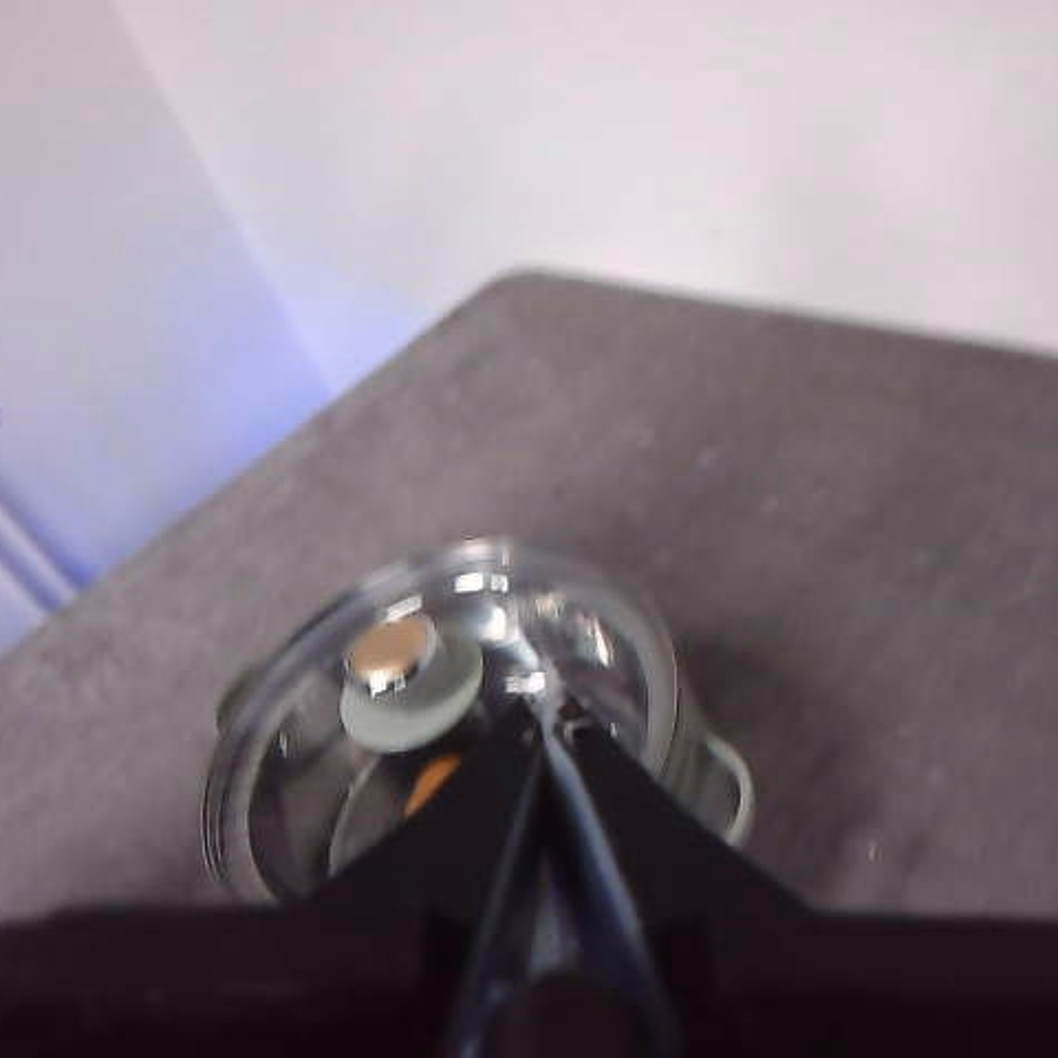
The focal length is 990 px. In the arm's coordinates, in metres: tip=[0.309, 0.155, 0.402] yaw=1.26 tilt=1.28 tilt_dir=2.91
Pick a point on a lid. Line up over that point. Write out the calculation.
Lid: at (362, 715)
Going straight down, the gripper lands: below the picture
Offset right in the picture ≈ -0.138 m
Offset up in the picture ≈ 0.207 m
Picture right, in the arm's axes = (cos(yaw), sin(yaw)) = (cos(1.26), sin(1.26)) = (0.306, 0.952)
Picture up, in the arm's axes = (-sin(yaw), cos(yaw)) = (-0.952, 0.306)
Move = offset right × picture right + offset up × picture up = -0.138 × (0.306, 0.952) + 0.207 × (-0.952, 0.306) = (-0.239, -0.068) m
New position = tip + move = (0.309, 0.155) + (-0.239, -0.068) = (0.070, 0.087) m
Distance to move = √((-0.239)² + (-0.068)²) = 0.248 m
Lined up to begin with (within 0.02 m)? 0.248 ≥ 0.02, so no
